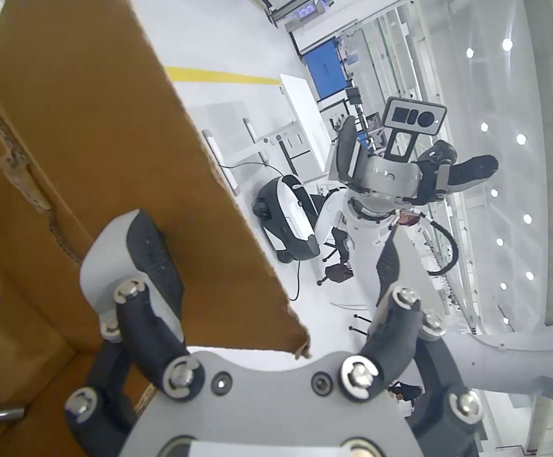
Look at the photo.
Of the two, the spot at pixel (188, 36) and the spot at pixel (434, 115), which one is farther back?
spot at pixel (188, 36)

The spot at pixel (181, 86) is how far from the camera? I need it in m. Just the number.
1.55

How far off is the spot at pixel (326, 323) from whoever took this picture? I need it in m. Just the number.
2.67

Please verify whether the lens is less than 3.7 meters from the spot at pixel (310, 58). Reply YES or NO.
NO.

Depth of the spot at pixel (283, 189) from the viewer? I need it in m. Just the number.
1.87

